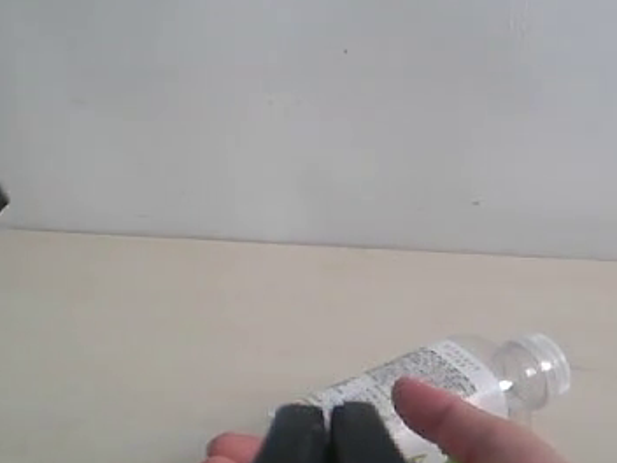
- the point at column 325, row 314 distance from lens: 62.7 cm
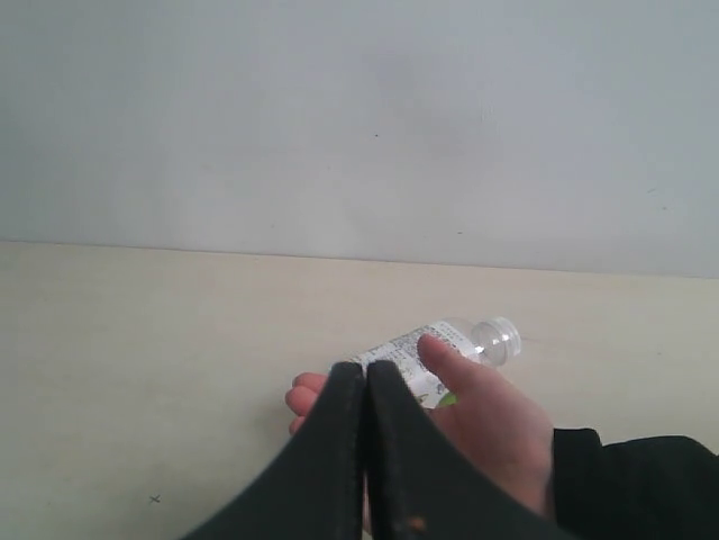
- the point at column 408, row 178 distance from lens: 65.1 cm
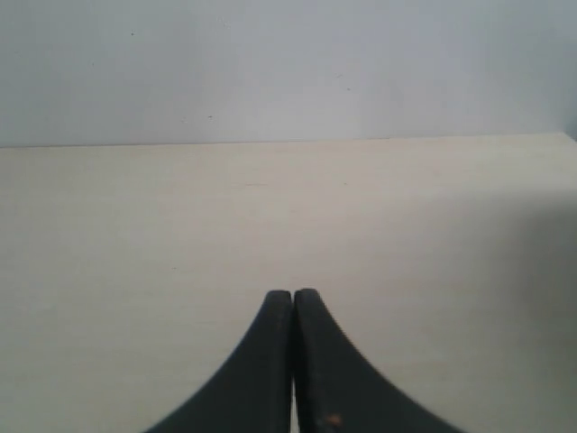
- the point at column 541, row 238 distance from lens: 46.5 cm
